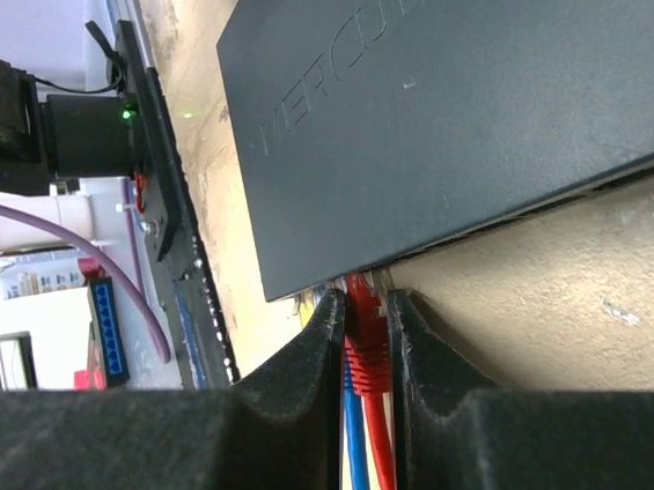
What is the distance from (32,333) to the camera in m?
2.204

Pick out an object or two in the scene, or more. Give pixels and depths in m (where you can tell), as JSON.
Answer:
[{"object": "blue cable", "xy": [353, 447]}, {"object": "red plug", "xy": [366, 323], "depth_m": 0.147}]

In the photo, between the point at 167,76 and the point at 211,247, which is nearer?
the point at 211,247

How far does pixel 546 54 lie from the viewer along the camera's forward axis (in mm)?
72

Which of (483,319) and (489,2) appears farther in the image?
(483,319)

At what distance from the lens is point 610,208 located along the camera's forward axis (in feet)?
0.295

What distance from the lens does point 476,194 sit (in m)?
0.087

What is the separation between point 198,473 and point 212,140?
28.0 cm

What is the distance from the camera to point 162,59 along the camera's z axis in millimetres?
372

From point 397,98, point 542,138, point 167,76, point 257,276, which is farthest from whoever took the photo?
point 167,76

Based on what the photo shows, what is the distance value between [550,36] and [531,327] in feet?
0.212

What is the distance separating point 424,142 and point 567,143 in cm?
3.2

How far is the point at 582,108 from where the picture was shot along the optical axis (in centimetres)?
6.8

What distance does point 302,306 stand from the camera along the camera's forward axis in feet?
0.705

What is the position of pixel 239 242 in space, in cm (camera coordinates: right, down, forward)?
(-4.6, -0.2, 27.6)

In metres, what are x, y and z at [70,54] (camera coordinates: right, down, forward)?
(-0.327, -0.244, 0.672)

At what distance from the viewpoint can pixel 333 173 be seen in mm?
130

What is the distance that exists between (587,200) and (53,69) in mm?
739
